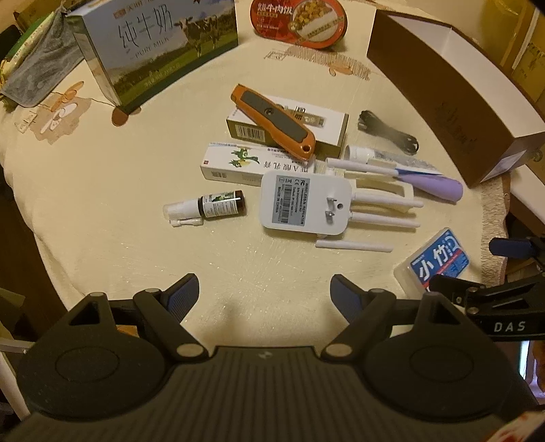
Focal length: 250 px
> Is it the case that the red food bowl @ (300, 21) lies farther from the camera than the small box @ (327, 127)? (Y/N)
Y
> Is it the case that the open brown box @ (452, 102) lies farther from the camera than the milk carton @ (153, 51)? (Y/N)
N
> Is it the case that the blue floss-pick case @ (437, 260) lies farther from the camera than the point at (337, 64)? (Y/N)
N
